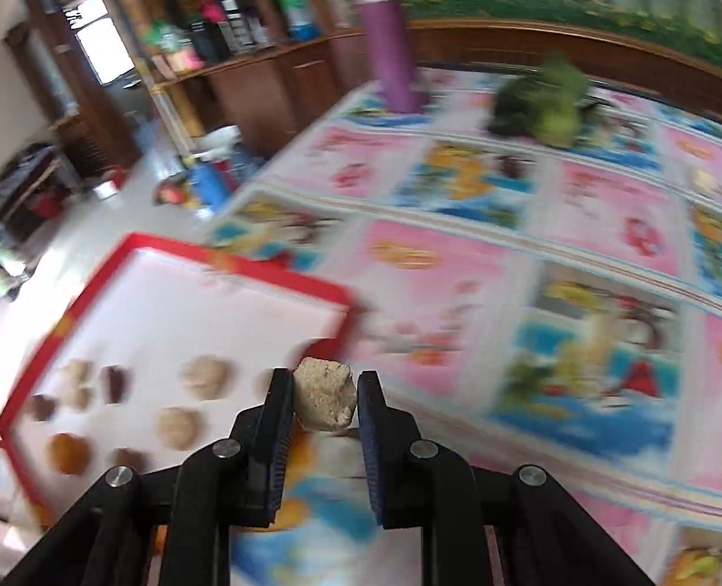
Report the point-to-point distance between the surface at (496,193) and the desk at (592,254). ~10 cm.
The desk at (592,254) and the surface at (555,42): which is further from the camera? The surface at (555,42).
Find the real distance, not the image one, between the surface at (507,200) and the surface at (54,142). ~470 cm.
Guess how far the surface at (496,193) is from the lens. ~30 cm.
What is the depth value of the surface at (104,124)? ~252 cm.
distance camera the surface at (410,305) ~24 cm.
